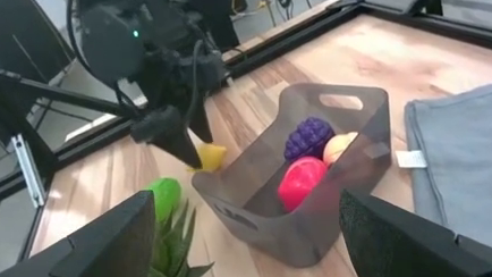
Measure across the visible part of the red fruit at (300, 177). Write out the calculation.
Actual size ≈ 5.6 cm
Edges: (281, 200), (317, 159)
Size in pixels = √((317 - 281)² + (200 - 159)²) = 55 px
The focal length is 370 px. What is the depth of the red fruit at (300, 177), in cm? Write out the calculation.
Distance from the camera = focal length × actual size / size in pixels = 370 × 5.6 / 55 = 37.7 cm
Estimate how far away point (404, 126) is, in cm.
44.0
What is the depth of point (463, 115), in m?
0.395
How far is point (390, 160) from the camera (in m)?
0.397
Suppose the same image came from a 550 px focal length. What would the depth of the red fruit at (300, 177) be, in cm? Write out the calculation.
Distance from the camera = focal length × actual size / size in pixels = 550 × 5.6 / 55 = 56.0 cm
